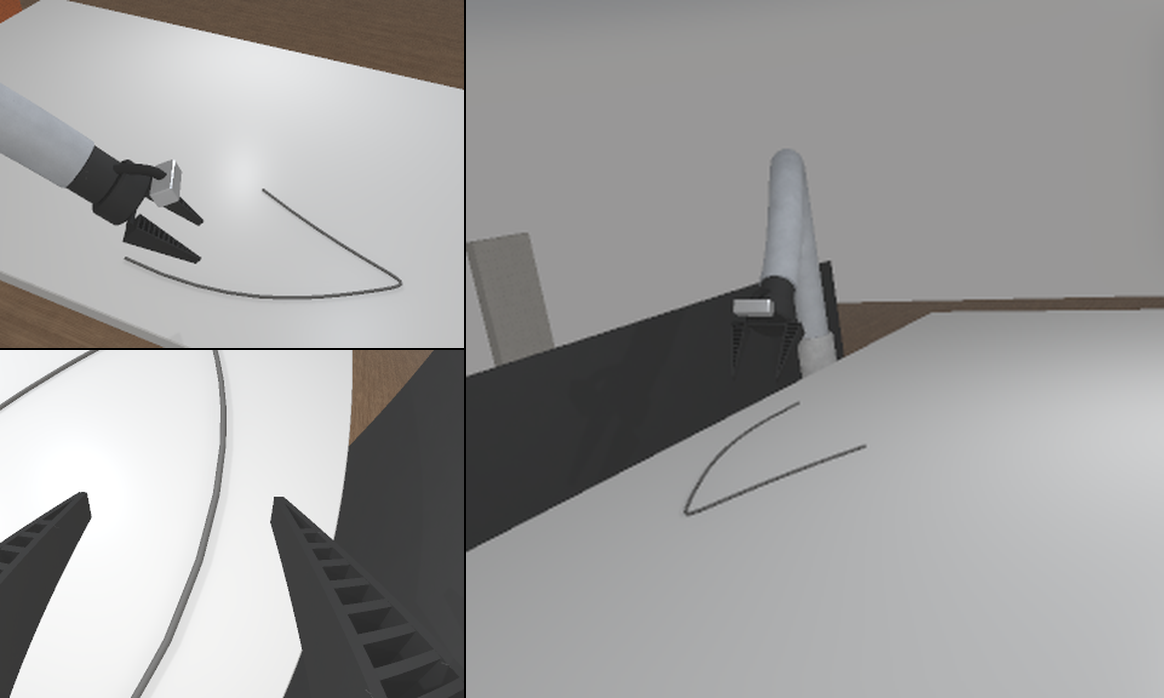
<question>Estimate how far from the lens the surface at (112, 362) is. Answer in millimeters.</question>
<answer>223 mm</answer>
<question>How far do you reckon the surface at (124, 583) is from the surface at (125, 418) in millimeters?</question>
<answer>134 mm</answer>
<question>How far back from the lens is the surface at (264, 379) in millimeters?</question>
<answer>254 mm</answer>
